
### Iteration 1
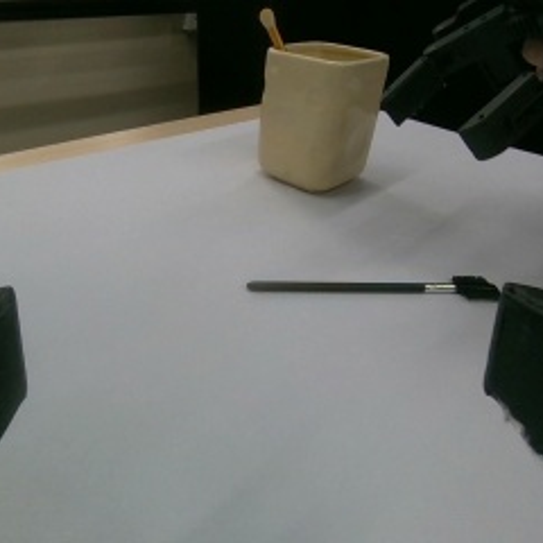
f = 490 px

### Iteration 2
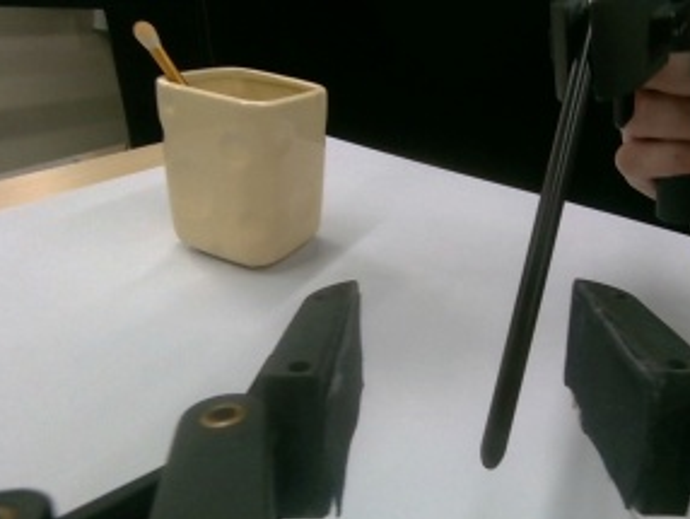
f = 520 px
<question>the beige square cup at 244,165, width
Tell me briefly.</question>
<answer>roughly 9.6 cm</answer>
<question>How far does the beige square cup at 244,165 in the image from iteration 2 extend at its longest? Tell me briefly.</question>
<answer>That's around 13.8 cm.</answer>
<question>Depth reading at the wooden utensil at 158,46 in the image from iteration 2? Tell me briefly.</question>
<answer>Depth: 29.6 cm.</answer>
